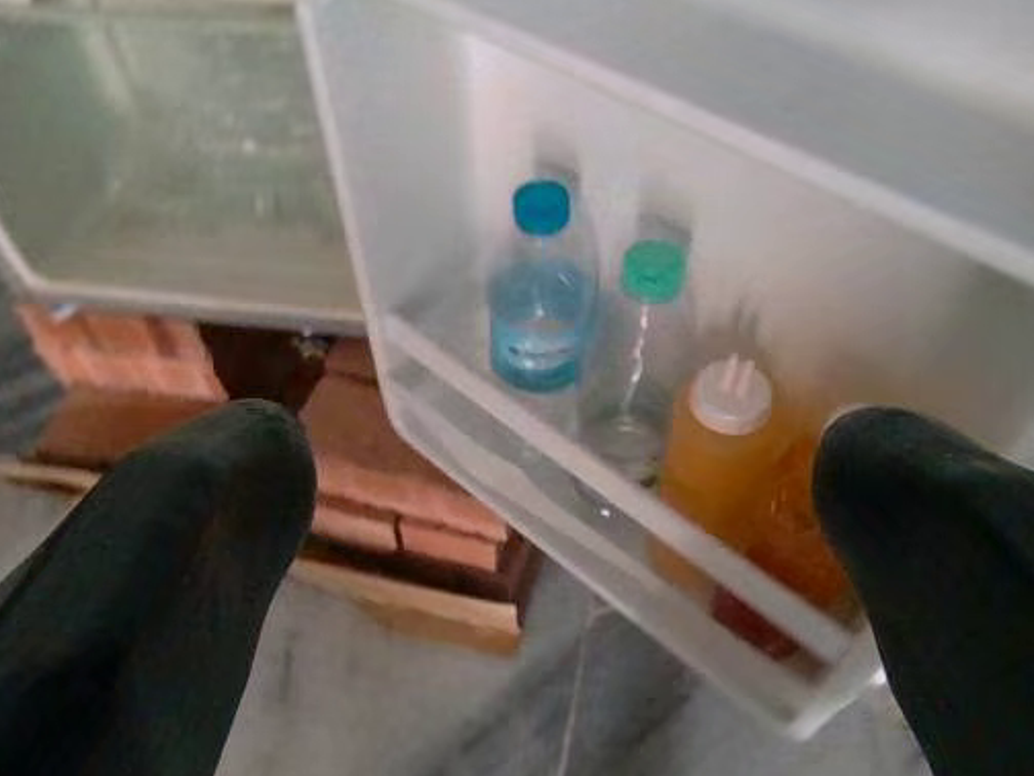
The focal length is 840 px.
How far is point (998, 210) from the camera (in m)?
0.24
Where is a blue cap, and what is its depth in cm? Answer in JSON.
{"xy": [542, 212], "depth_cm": 41.6}
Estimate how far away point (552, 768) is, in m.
0.76
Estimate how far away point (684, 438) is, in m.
0.44
